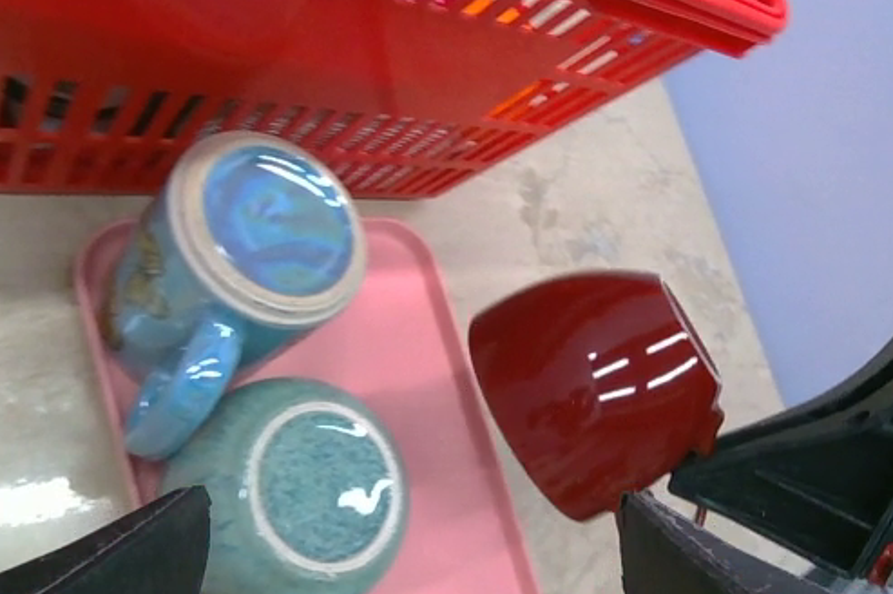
The horizontal direction the red mug at (x=596, y=373) must move in the image to reach the small teal mug at (x=243, y=259) is left.
The vertical direction in the picture that takes the small teal mug at (x=243, y=259) to the red mug at (x=596, y=373) is down.
Pushing the red mug at (x=596, y=373) to the pink tray at (x=460, y=591) moves it, in depth from the camera, farther
Left/right direction to push the pink tray at (x=460, y=591) to the small teal mug at (x=243, y=259): left.
Sliding the red mug at (x=596, y=373) over to the pink tray at (x=460, y=591) would move it in the image in this vertical direction: down.
Judged by distance to the camera, the pink tray at (x=460, y=591) versus the small teal mug at (x=243, y=259) is farther.
